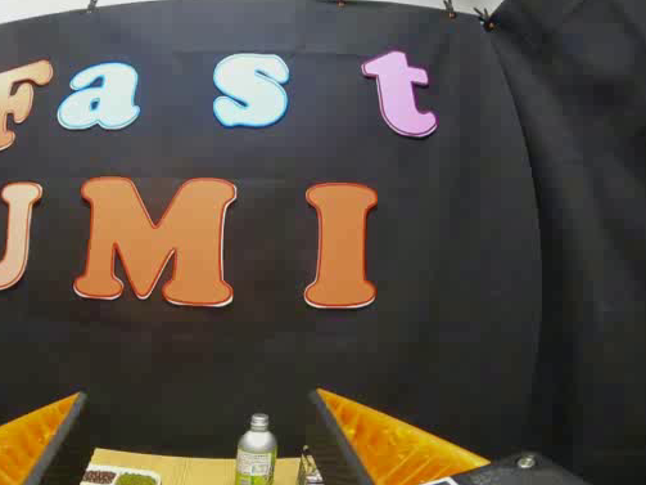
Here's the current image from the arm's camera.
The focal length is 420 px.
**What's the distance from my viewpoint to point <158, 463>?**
0.684 m.

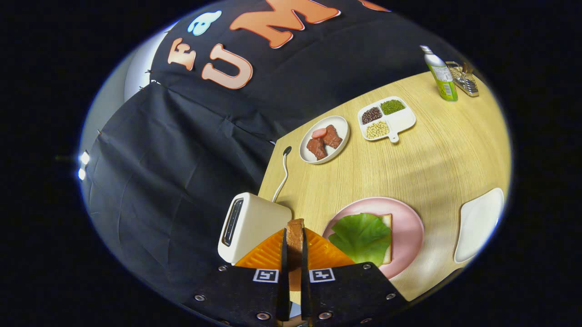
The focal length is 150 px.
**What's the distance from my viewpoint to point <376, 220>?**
0.224 m.

